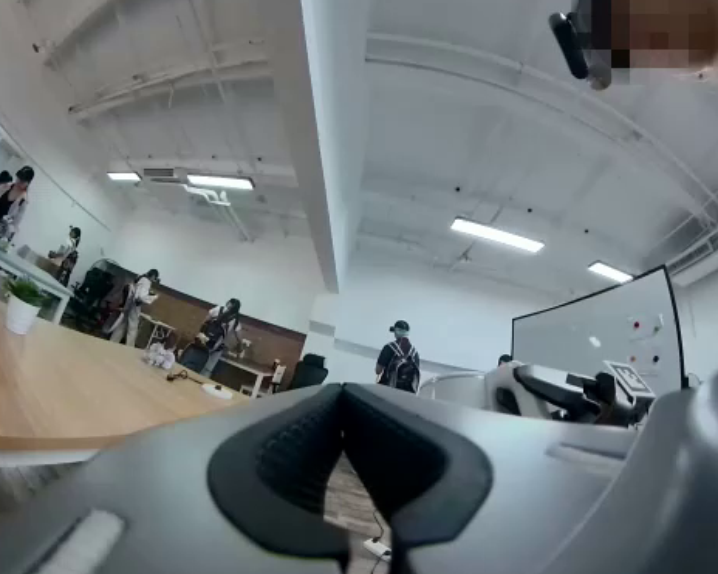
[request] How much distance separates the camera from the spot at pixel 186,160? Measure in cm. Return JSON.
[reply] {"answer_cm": 324.6}
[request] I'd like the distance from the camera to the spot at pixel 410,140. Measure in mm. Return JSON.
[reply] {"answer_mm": 2437}
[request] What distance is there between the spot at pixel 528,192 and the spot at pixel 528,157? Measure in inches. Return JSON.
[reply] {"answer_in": 22.6}
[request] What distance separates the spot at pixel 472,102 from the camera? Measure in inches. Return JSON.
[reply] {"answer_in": 72.3}
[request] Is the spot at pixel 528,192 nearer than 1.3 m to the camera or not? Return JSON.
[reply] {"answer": false}
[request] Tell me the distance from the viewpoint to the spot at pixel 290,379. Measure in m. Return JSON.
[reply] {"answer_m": 3.566}
